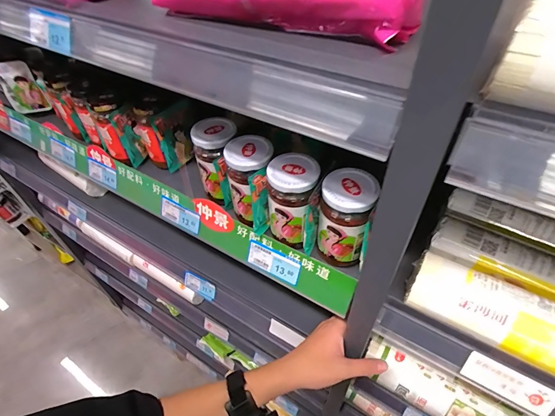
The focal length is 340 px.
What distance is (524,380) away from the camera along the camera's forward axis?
331 mm

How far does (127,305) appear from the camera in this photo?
65.68 inches

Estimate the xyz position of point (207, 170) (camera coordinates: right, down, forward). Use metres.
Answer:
(-0.093, -0.050, 0.446)

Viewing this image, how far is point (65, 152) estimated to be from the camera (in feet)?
1.959

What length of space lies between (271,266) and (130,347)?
1.523 metres

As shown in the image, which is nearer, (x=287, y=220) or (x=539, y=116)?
(x=539, y=116)

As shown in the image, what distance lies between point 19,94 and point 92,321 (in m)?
1.460

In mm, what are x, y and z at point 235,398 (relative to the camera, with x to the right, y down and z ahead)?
(-53, 239, 420)

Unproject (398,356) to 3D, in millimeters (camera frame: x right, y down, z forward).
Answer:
(187, 229, 517)

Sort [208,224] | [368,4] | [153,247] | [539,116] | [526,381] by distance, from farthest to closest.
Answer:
[153,247] → [208,224] → [526,381] → [368,4] → [539,116]

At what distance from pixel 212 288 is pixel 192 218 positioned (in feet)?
0.789

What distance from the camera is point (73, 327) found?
1.725 m

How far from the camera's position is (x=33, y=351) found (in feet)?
5.500

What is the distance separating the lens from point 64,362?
165.3 cm

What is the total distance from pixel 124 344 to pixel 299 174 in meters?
1.672

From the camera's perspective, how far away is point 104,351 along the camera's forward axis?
5.513ft

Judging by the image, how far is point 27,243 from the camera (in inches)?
74.19

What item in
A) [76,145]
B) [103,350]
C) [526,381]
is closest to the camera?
[526,381]

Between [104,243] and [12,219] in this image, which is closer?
[104,243]

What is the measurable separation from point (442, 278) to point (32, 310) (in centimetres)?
208.3

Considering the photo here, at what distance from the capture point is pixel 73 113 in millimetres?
542

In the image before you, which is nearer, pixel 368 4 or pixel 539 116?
pixel 539 116

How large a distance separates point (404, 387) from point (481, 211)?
0.955ft
